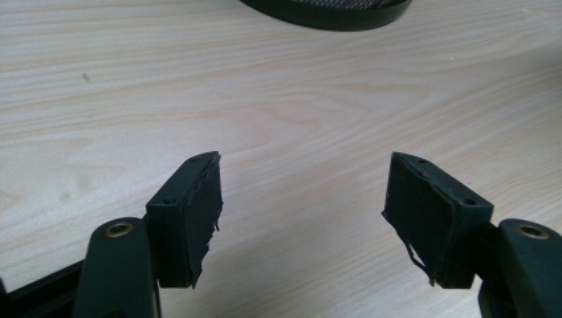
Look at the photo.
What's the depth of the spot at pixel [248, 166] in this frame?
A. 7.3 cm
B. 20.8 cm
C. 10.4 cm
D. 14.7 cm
D.
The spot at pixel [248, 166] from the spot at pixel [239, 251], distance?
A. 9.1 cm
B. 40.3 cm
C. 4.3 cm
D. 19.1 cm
C.
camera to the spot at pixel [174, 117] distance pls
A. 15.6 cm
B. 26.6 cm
A.
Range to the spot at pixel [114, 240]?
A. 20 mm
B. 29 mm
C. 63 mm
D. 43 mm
C.
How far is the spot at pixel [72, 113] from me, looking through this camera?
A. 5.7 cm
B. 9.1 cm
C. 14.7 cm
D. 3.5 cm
C.
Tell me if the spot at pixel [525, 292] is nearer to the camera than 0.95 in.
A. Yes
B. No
B.
